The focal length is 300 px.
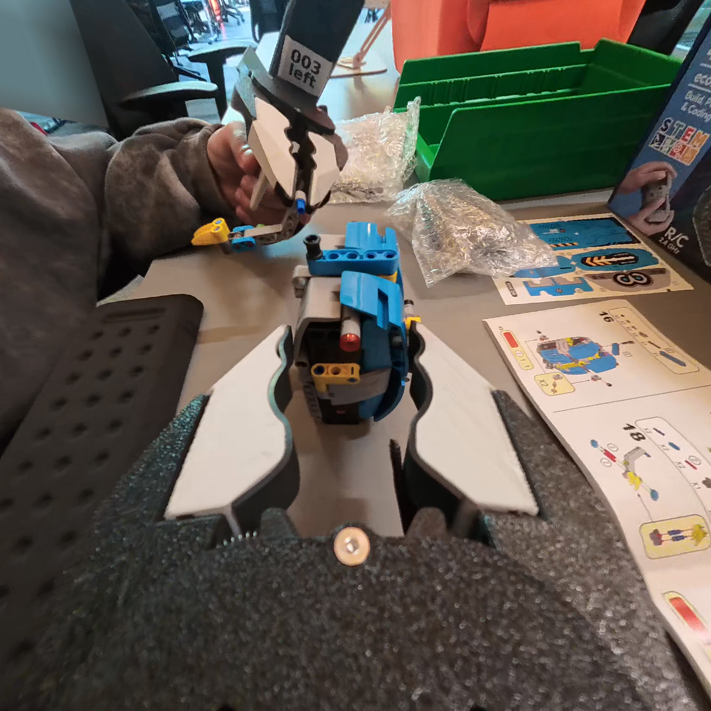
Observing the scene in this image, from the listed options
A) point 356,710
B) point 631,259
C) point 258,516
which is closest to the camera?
point 356,710

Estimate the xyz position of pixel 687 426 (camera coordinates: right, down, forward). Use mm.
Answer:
(202, 43, 182)

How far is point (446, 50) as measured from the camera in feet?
1.427

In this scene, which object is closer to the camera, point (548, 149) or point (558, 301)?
point (558, 301)

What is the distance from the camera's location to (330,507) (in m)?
0.181

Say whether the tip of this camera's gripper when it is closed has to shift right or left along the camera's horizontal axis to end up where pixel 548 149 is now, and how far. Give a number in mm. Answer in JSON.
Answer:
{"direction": "right", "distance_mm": 211}

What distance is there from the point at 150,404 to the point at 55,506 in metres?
0.070

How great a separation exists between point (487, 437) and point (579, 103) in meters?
0.385

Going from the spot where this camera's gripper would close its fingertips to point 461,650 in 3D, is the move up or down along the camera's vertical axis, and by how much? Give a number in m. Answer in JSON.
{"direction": "down", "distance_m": 0.055}

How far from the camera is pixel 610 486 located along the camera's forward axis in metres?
0.162

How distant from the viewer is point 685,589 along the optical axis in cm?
14.3

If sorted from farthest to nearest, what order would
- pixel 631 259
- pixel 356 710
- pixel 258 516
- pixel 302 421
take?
pixel 631 259, pixel 302 421, pixel 258 516, pixel 356 710

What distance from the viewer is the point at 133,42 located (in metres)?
0.918

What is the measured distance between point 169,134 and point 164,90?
1.925 feet

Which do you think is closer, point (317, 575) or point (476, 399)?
point (317, 575)

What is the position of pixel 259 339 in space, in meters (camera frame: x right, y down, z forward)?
(-0.084, -0.015, 0.262)

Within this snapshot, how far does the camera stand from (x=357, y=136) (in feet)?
1.234

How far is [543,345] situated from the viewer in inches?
9.35

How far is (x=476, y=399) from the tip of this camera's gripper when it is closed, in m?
0.079

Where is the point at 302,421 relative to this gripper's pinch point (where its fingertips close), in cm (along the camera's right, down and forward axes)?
(-3.7, 6.2, 6.3)

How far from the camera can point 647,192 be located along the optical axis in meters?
0.303

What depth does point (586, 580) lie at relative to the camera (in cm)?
5.1

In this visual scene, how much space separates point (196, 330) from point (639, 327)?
1.228ft

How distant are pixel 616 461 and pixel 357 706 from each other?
0.659 feet

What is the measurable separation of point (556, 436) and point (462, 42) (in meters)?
0.547

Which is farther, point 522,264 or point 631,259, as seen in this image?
point 631,259

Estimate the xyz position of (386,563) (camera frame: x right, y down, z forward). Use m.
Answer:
(0.005, 0.034, 0.049)
